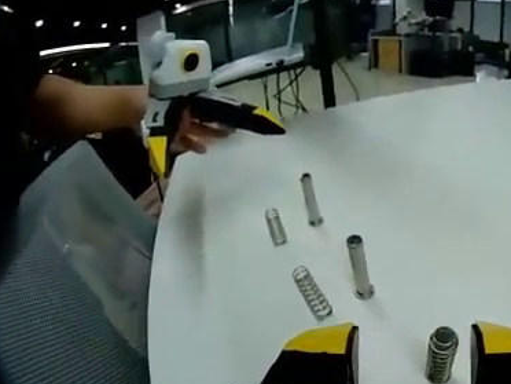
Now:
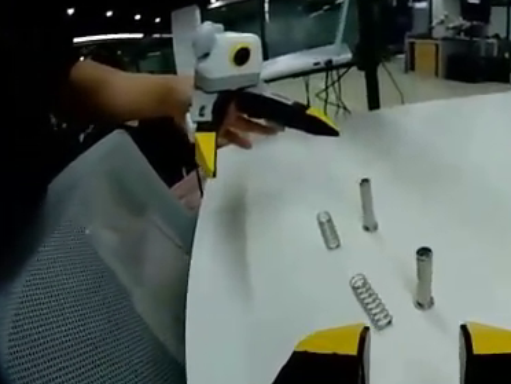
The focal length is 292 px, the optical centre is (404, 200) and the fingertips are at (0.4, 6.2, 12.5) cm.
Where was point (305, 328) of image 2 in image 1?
[272, 328]
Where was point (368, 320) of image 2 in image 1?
[311, 312]
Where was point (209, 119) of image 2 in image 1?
[161, 124]
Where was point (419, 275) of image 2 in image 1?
[353, 264]
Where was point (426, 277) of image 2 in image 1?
[360, 265]
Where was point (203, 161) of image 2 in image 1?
[156, 165]
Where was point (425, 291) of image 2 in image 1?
[362, 279]
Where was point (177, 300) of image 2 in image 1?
[142, 305]
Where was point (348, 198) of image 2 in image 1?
[296, 195]
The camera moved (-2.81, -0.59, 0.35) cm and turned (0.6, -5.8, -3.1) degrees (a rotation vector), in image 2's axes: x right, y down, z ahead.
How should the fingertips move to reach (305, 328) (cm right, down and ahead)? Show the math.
Same point in image 1: (272, 328)
Lens distortion: too large to triangulate
Depth by eye ~ 20.6 cm
Right of the camera ~ -7.8 cm
Down from the camera ~ 10.1 cm
Offset = (right, down, depth) - fingertips = (-7.8, 10.1, 20.6) - (0.4, 6.2, 12.5) = (-8.2, 3.9, 8.1) cm
Would closing now pinch that exact spot? no
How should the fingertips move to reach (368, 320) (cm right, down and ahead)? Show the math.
Same point in image 1: (311, 312)
Lens distortion: too large to triangulate
Depth by eye ~ 21.3 cm
Right of the camera ~ -2.8 cm
Down from the camera ~ 9.3 cm
Offset = (right, down, depth) - fingertips = (-2.8, 9.3, 21.3) - (0.4, 6.2, 12.5) = (-3.2, 3.1, 8.8) cm
Would closing now pinch that exact spot? no
